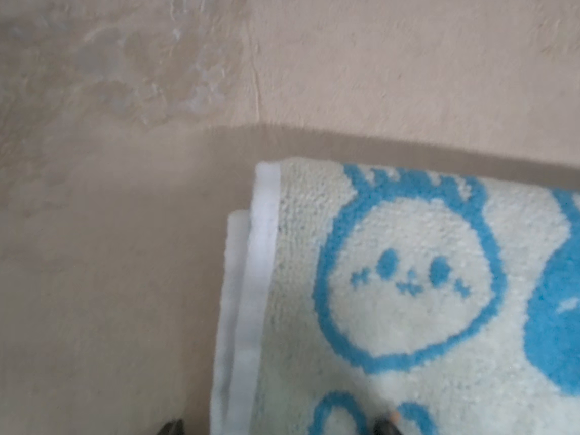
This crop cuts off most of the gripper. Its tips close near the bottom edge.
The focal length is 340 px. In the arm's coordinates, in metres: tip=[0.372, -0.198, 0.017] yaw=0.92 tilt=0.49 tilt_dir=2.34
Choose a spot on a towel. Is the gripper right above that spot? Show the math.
Towel: pixel (558, 331)
Spot straight below the gripper: (278, 409)
Error right in the image ≈ 0.071 m
Error up in the image ≈ 0.023 m
Image right, in the arm's axes = (cos(yaw), sin(yaw)) = (cos(0.92), sin(0.92)) = (0.606, 0.796)
Image up, in the arm's axes = (-sin(yaw), cos(yaw)) = (-0.796, 0.606)
Move = error right × image right + error up × image up = 0.071 × (0.606, 0.796) + 0.023 × (-0.796, 0.606) = (0.025, 0.070) m
Target = tip + move = (0.372, -0.198) + (0.025, 0.070) = (0.397, -0.128) m
Distance to move = √(0.025² + 0.070²) = 0.074 m
Lined up (within 0.02 m)? 0.074 ≥ 0.02, so no
